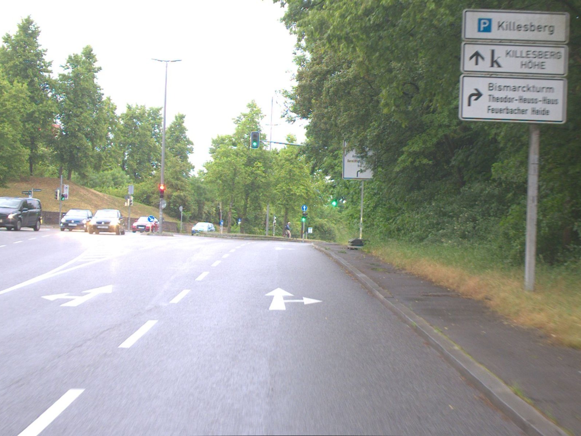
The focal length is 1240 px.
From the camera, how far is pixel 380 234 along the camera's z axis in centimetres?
4698

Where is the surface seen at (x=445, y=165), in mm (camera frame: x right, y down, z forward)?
(4680, -1564, 37720)

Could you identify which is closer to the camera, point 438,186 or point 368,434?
point 368,434

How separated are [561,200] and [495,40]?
749 centimetres

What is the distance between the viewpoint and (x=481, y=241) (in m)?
29.8

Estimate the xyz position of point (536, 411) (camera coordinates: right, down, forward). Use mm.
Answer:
(1714, 1339, 8693)

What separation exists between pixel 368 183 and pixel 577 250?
1126 inches

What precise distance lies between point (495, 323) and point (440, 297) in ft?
14.8

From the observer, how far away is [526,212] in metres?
25.7

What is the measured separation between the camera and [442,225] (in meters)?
33.1

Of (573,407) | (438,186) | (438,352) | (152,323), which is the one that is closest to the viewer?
(573,407)

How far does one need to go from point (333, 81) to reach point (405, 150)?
176 inches

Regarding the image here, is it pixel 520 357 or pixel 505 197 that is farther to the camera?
pixel 505 197

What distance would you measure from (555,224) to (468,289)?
3.63 meters

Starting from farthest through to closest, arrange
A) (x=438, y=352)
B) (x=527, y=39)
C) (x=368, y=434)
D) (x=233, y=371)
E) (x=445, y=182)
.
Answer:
(x=445, y=182), (x=527, y=39), (x=438, y=352), (x=233, y=371), (x=368, y=434)

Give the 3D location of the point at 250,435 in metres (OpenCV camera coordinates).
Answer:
(-0.26, 1.41, 8.15)

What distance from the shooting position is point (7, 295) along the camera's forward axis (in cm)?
1951

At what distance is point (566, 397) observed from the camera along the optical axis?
922 cm

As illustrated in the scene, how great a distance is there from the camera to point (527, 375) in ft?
34.1

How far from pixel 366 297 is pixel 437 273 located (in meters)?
3.91

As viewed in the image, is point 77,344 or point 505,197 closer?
point 77,344

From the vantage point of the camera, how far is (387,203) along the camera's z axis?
1719 inches

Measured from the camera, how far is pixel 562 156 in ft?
65.6
